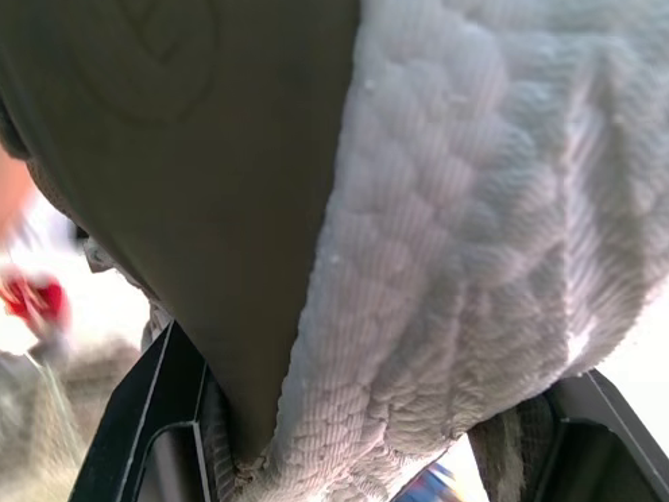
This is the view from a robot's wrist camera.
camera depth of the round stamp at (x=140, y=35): 62 millimeters
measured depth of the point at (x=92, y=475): 58 millimeters
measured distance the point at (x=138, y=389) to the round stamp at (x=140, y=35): 44 millimeters
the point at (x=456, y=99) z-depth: 59 millimeters
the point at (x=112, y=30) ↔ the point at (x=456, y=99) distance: 41 millimeters
